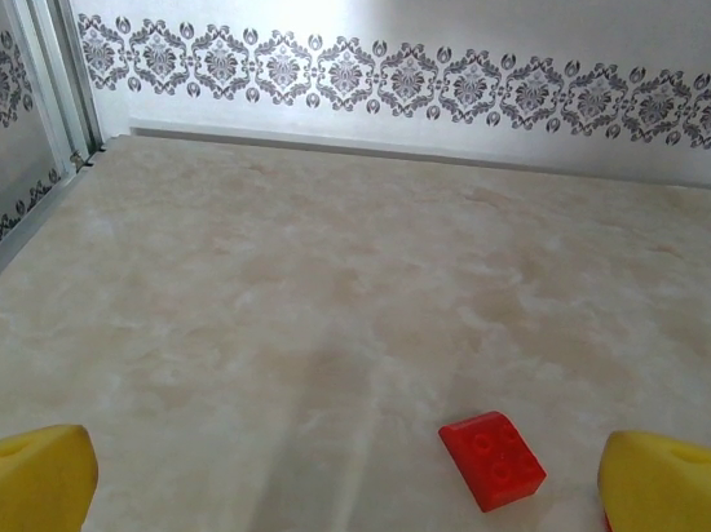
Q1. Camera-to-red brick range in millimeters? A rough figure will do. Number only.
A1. 249

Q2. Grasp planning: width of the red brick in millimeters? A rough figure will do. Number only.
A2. 35

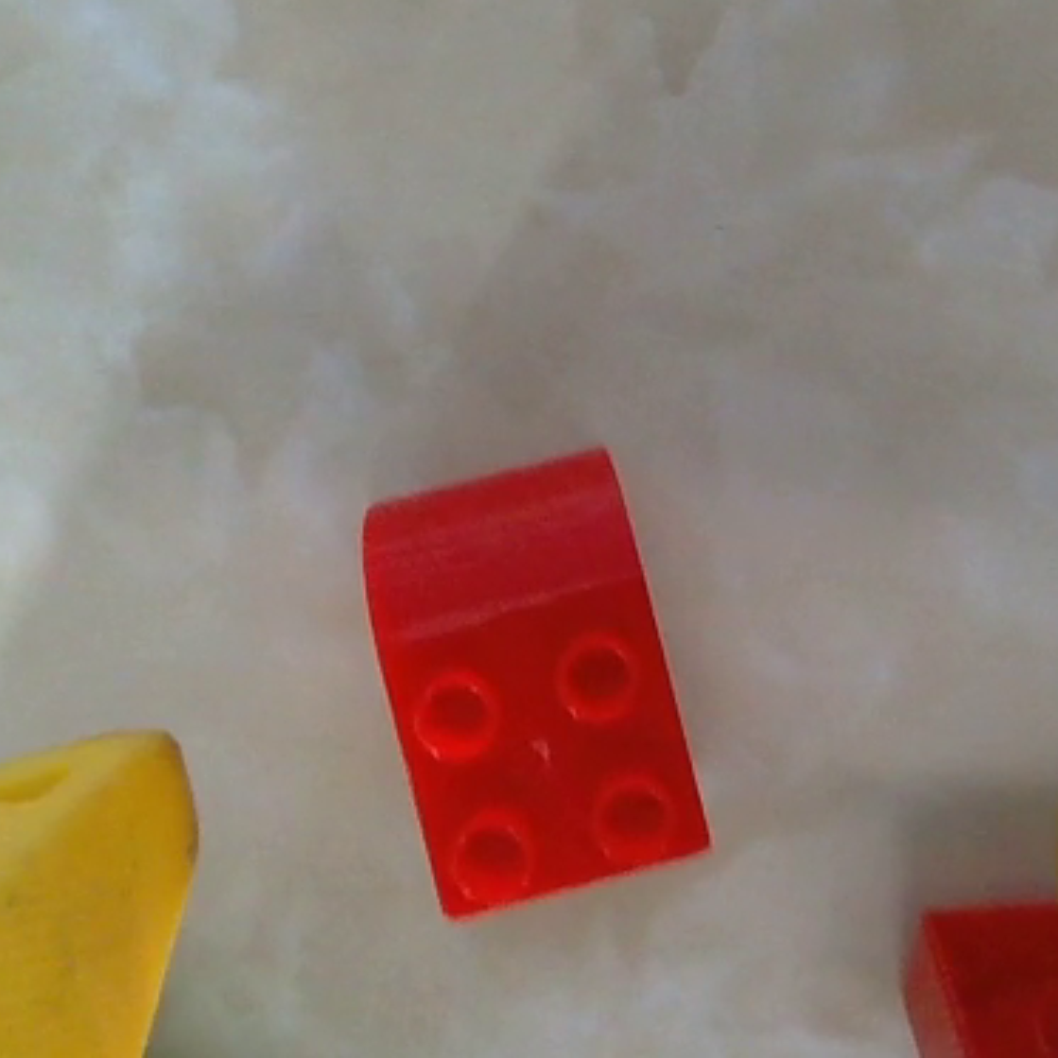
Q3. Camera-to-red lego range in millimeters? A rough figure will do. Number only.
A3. 124

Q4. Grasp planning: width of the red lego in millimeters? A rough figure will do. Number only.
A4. 30

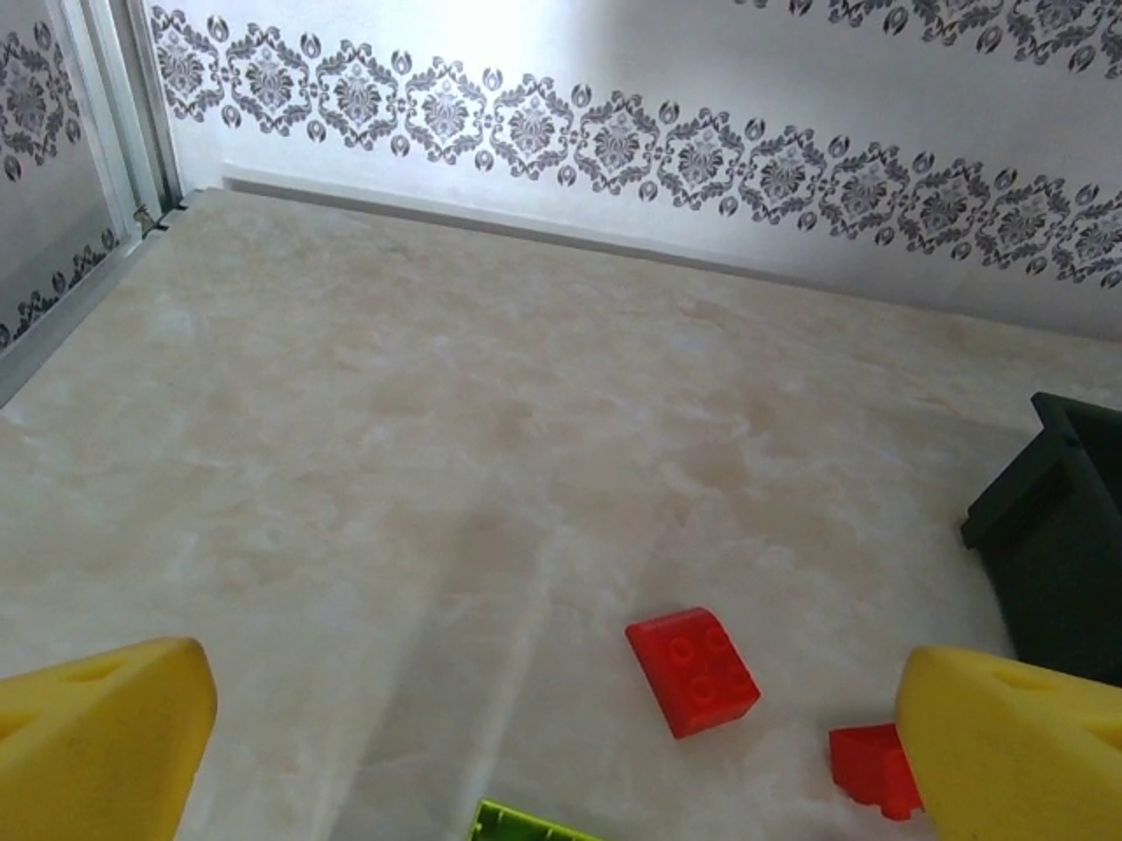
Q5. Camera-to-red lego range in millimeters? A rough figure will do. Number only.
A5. 259

